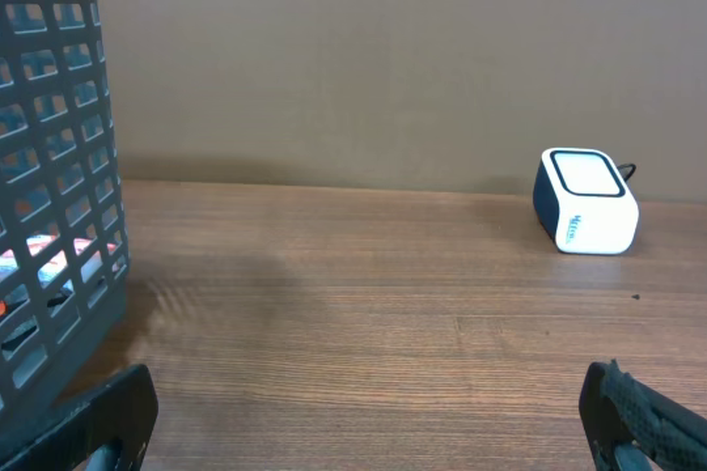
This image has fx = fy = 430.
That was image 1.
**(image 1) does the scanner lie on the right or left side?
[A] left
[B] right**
B

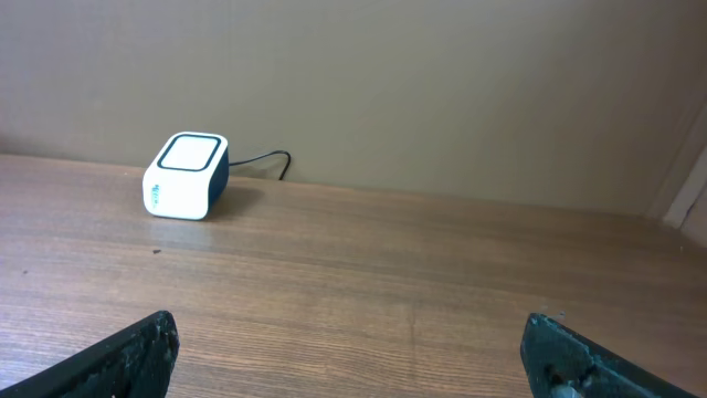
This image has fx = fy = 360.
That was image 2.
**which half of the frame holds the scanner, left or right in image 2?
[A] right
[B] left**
B

